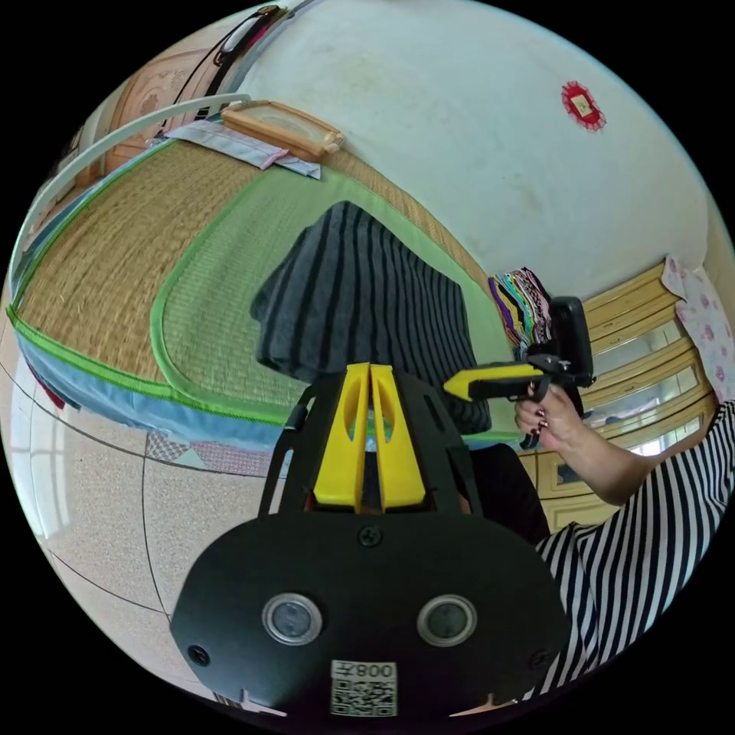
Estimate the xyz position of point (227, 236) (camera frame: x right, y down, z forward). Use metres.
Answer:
(-0.192, -0.181, 0.212)

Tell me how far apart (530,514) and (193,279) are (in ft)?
2.267

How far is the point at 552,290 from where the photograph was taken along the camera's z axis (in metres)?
1.049

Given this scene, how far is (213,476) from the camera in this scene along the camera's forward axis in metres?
0.511

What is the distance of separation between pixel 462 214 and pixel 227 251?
1.002 m

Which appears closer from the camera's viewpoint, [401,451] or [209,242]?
[401,451]

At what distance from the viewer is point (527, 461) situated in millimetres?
1341

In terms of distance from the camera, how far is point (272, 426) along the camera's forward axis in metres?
0.201

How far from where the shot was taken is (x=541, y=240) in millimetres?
778

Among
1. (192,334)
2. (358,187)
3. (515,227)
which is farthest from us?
(515,227)

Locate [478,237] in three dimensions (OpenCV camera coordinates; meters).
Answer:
(0.533, -0.679, 0.873)

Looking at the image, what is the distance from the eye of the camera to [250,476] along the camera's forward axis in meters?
0.587

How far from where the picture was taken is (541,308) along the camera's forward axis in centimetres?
81.5

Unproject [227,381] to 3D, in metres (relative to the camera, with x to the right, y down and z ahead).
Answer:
(-0.138, 0.007, 0.178)

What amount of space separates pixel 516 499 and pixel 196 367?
0.603 m

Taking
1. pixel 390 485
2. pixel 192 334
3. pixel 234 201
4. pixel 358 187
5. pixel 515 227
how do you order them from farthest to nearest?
1. pixel 515 227
2. pixel 358 187
3. pixel 234 201
4. pixel 192 334
5. pixel 390 485

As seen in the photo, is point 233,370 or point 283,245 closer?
point 233,370

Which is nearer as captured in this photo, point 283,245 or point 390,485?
point 390,485

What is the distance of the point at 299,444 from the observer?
7.7cm

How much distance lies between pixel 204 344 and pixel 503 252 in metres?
1.295

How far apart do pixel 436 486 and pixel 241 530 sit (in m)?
0.061

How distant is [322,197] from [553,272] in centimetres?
134.2

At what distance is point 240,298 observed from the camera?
207 millimetres
